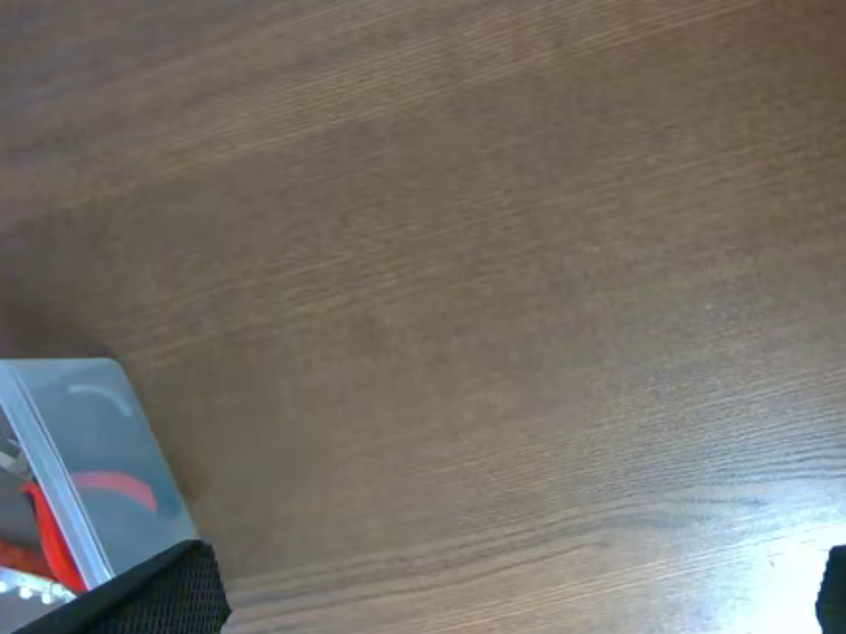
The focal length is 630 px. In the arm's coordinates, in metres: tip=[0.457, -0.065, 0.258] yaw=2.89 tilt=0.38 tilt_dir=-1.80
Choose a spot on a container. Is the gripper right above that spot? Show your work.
Container: at (47, 413)
Going straight down, the gripper lands at: (520, 382)
Error right in the image ≈ -0.216 m
Error up in the image ≈ -0.008 m
Image right, in the arm's axes = (cos(yaw), sin(yaw)) = (cos(2.89), sin(2.89)) = (-0.969, 0.249)
Image up, in the arm's axes = (-sin(yaw), cos(yaw)) = (-0.249, -0.969)
Move = error right · image right + error up · image up = -0.216 · (-0.969, 0.249) + (-0.008) · (-0.249, -0.969) = (0.211, -0.046) m
Goal = tip + move = (0.457, -0.065) + (0.211, -0.046) = (0.668, -0.111) m
Length of the move = √(0.211² + (-0.046)²) = 0.216 m
Lined up (within 0.02 m)? 0.216 ≥ 0.02, so no
